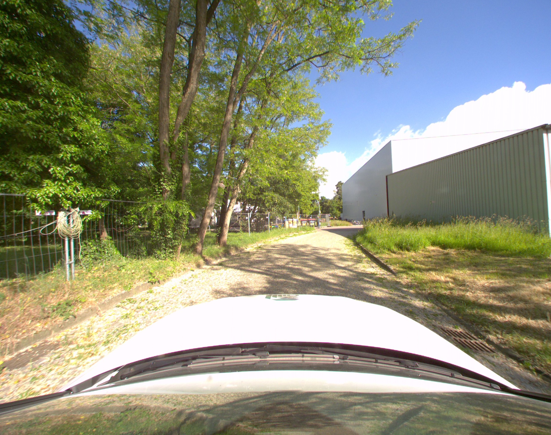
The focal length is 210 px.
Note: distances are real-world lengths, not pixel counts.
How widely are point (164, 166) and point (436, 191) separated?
15.8 m

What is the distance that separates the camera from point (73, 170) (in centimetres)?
392

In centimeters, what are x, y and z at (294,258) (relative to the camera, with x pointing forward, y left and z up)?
(799, -59, -160)

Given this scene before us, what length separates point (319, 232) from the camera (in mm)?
21465

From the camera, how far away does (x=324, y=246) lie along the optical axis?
1084cm

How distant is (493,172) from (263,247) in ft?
37.9

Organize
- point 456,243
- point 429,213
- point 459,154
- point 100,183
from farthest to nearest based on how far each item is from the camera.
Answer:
point 429,213 > point 459,154 > point 456,243 > point 100,183

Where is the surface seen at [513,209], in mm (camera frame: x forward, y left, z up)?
(8758, -9940, 267)

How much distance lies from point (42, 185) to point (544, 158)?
1472 centimetres

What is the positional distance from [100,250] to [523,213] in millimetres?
14939

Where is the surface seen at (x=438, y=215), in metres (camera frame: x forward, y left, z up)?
(13.66, -10.56, 0.06)

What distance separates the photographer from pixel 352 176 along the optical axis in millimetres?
65588

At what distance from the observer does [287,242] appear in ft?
44.7

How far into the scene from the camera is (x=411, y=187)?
16.8 meters

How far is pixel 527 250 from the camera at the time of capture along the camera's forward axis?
604 centimetres

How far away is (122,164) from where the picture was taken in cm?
679

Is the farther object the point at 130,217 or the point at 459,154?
the point at 459,154

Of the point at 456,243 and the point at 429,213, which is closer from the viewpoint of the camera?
the point at 456,243

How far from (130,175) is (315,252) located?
7992mm

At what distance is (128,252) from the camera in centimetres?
636

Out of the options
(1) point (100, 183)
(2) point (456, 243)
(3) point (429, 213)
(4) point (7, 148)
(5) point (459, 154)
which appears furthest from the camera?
(3) point (429, 213)

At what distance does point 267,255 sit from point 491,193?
1090 cm
